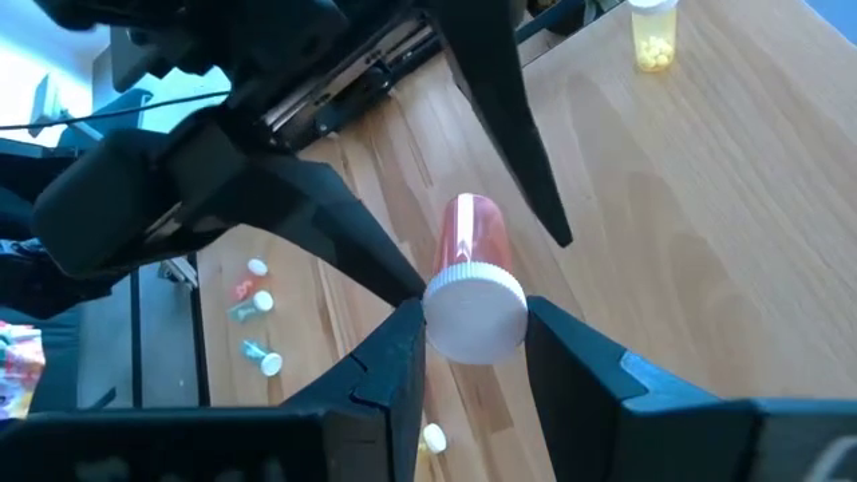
the pink medicine bottle located at [474, 300] z-depth: 0.101 meters
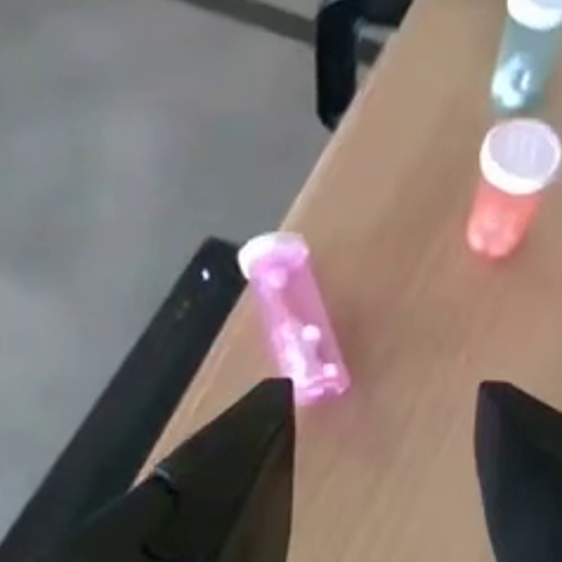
the pink bottle located at [272, 256] z-depth: 0.290 meters
